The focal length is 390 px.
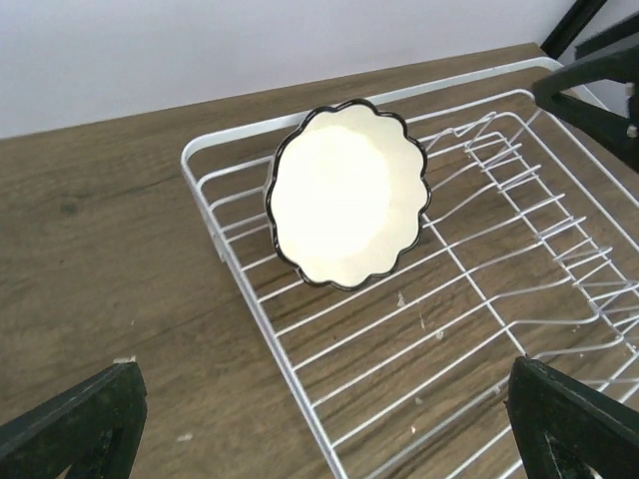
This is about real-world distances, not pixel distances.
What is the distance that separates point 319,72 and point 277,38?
0.084 m

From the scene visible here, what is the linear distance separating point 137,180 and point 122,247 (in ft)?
0.234

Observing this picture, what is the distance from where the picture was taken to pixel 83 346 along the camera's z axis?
28.4cm

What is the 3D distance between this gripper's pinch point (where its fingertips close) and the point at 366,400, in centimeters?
23.7

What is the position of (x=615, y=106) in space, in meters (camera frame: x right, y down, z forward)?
(0.479, -0.224, 0.635)

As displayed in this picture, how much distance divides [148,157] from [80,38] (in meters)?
0.107

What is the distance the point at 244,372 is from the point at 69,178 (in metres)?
0.233

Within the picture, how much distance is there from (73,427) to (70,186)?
337 mm

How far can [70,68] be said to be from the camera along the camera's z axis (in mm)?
327

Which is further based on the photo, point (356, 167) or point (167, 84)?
point (167, 84)

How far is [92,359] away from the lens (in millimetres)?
281

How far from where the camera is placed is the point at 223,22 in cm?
36.0

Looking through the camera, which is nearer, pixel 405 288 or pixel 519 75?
pixel 405 288

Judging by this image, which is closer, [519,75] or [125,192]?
[125,192]

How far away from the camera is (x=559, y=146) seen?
53.4 centimetres

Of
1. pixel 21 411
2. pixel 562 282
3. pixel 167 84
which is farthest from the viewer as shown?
pixel 562 282

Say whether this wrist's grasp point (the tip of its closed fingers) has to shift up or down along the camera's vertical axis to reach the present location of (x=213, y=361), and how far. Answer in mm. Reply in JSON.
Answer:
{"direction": "down", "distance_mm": 56}

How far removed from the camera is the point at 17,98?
1.074 feet

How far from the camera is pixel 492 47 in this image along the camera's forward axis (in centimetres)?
61.3

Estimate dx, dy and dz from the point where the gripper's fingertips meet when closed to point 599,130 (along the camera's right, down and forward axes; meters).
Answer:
(0.137, -0.091, 0.097)

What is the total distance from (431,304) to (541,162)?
0.931 ft

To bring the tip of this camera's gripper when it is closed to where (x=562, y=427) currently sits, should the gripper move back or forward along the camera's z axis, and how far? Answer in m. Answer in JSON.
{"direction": "back", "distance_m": 0.022}

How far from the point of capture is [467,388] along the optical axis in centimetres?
33.6

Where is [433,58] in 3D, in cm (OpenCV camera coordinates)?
(16.0, -26.7, 56.3)

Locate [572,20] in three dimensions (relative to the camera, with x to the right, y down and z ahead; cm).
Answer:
(40.8, -36.5, 63.4)

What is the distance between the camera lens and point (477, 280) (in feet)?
1.291

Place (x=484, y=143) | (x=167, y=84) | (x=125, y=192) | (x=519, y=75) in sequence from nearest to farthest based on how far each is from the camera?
(x=125, y=192), (x=167, y=84), (x=484, y=143), (x=519, y=75)
